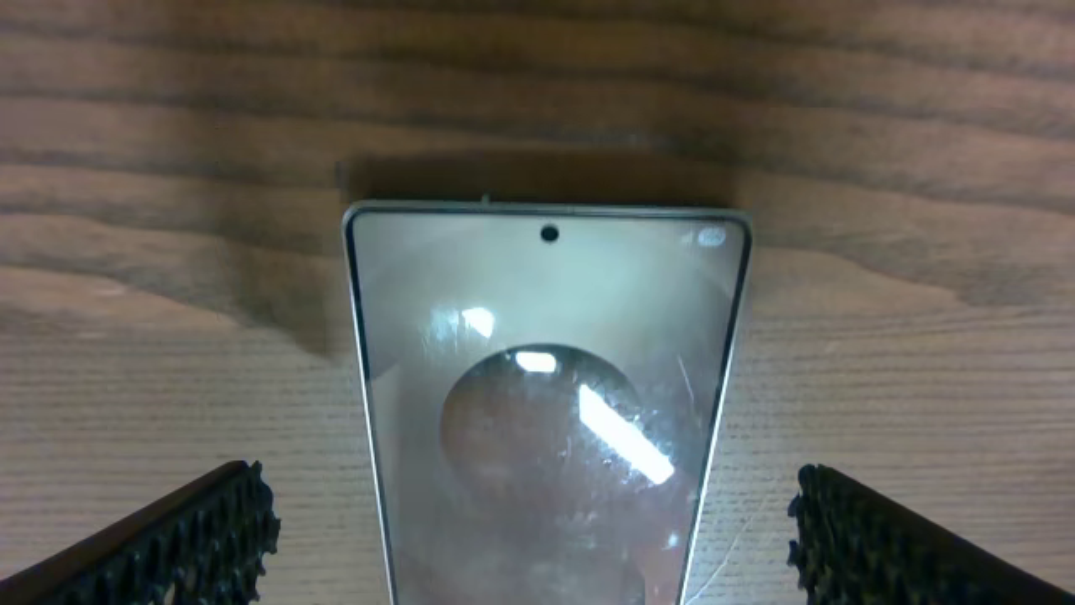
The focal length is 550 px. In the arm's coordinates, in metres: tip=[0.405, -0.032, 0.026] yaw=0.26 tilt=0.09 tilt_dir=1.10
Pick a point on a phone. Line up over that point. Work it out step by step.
Phone: at (546, 313)
Going straight down, the gripper lands at: (531, 415)
Gap right in the image ≈ 0.003 m
Gap up in the image ≈ 0.024 m
Image right, in the arm's axes = (cos(yaw), sin(yaw)) = (cos(0.26), sin(0.26)) = (0.966, 0.257)
Image up, in the arm's axes = (-sin(yaw), cos(yaw)) = (-0.257, 0.966)
Move = gap right · image right + gap up · image up = 0.003 · (0.966, 0.257) + 0.024 · (-0.257, 0.966) = (-0.003, 0.024) m
Target = tip + move = (0.405, -0.032) + (-0.003, 0.024) = (0.402, -0.008) m
Length of the move = √((-0.003)² + 0.024²) = 0.024 m
Lined up before the move (within 0.02 m)? 0.024 ≥ 0.02, so no
